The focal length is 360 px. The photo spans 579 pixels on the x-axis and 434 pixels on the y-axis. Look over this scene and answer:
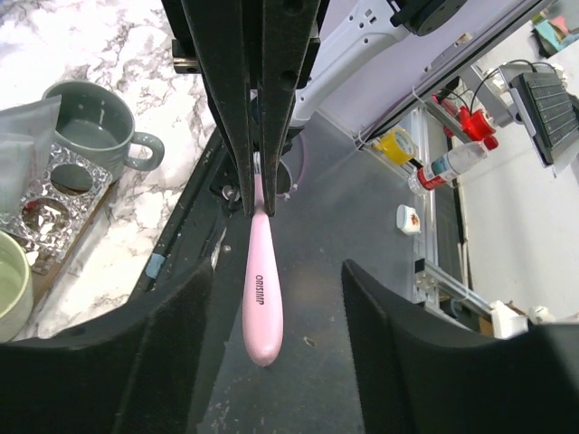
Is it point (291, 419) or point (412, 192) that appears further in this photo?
point (412, 192)

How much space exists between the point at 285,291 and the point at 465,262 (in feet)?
7.84

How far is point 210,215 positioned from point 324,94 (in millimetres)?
248

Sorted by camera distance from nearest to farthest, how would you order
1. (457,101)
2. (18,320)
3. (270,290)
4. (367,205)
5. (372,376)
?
(372,376), (270,290), (18,320), (367,205), (457,101)

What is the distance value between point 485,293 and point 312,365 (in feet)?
7.25

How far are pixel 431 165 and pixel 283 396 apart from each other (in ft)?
2.17

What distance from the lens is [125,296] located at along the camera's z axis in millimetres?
434

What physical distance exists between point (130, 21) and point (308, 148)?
40.2cm

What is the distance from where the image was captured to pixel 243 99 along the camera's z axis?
0.16 metres

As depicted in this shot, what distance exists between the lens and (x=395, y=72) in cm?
75.3

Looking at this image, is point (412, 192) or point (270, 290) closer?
point (270, 290)

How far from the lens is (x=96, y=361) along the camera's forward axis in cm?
6.1

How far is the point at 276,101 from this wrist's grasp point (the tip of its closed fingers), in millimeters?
75

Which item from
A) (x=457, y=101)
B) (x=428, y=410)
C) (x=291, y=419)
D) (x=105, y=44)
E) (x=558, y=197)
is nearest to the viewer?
(x=428, y=410)

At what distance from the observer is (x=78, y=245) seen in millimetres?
425

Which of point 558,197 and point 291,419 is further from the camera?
point 558,197

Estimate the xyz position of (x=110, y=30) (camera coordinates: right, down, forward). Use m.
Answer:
(-0.303, -0.319, 0.585)

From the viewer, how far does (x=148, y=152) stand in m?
0.53

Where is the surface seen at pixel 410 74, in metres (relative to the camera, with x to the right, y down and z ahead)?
(0.250, -0.312, 0.747)

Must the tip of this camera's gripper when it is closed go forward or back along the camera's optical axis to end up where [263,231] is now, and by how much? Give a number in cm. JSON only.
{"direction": "forward", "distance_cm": 3.3}

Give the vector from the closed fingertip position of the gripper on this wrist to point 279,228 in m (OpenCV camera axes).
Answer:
(-0.017, -0.007, 0.474)

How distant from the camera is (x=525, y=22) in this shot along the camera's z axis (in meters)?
0.62

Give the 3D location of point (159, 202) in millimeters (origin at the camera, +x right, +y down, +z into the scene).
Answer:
(-192, -28, 512)

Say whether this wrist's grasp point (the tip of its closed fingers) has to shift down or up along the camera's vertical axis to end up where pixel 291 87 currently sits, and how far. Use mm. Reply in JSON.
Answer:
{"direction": "up", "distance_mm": 80}

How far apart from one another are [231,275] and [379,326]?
1.520ft

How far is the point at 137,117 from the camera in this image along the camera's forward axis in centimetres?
54.7

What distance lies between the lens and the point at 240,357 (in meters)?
0.49
